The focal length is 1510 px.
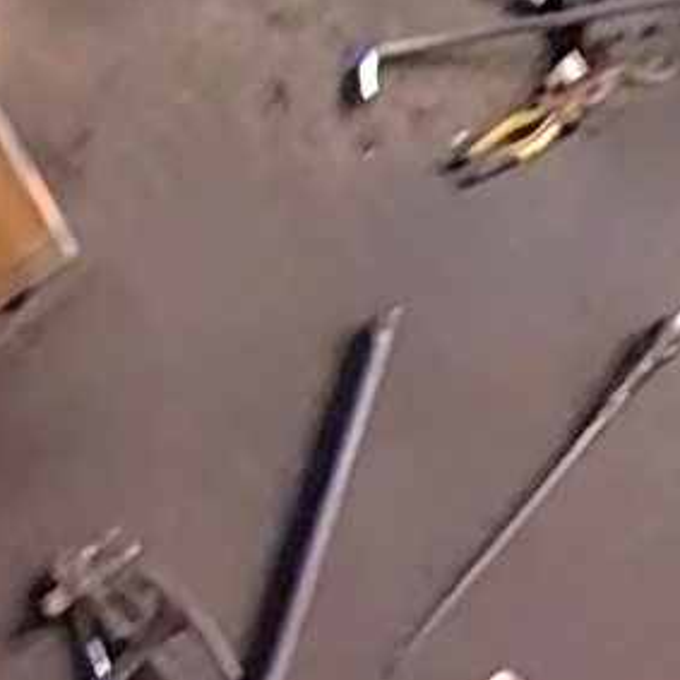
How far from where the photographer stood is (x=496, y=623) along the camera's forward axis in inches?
54.04

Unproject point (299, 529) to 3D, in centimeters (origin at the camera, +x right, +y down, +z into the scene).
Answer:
(-3.8, 17.9, 143.6)

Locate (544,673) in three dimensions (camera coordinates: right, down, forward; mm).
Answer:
(185, 302, 1359)

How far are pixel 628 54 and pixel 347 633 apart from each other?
0.69 metres

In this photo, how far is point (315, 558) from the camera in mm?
1395

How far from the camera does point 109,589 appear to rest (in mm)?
1418

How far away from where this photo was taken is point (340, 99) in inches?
63.91

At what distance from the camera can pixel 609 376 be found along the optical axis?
4.715ft

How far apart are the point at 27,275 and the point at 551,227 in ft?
1.76

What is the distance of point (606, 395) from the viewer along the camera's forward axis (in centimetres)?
143.0

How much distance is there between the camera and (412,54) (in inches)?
64.17

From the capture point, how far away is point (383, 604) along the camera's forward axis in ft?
4.51

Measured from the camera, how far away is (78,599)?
4.628ft

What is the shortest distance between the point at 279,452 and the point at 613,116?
50.6 centimetres

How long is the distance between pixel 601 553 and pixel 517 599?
89mm

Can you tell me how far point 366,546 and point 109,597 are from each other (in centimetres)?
24.2

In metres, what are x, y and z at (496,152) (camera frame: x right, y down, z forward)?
(0.165, -0.198, 1.585)

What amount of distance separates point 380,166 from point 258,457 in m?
0.34
